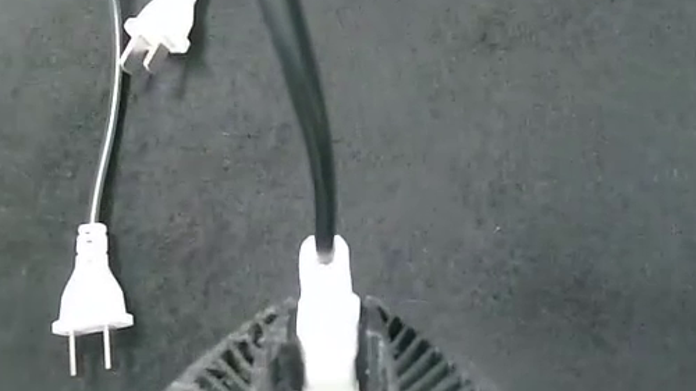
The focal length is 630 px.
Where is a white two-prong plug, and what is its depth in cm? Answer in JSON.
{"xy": [329, 355], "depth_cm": 12.2}
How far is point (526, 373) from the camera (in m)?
0.20
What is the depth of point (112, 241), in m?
0.23
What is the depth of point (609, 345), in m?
0.20
